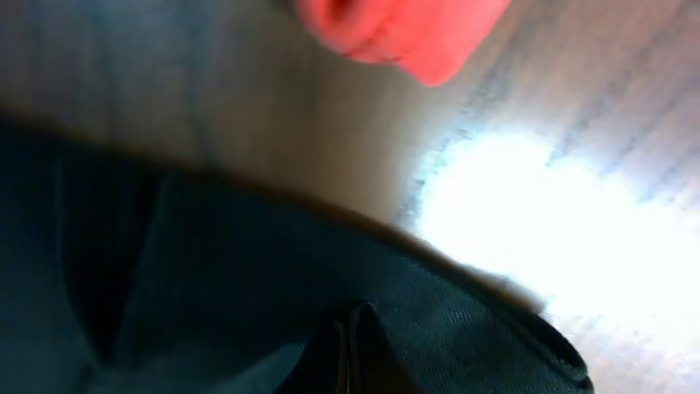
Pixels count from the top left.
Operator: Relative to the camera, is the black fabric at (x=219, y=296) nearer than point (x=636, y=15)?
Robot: no
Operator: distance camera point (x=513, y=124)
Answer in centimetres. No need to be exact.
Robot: ~8 cm
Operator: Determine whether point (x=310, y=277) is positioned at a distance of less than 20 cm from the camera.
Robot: yes
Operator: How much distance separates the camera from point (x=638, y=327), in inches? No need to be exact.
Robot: ~4 in
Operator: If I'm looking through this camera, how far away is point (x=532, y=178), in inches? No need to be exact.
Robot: ~3 in
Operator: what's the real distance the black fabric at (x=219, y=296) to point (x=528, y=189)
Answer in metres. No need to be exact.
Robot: ~0.08 m
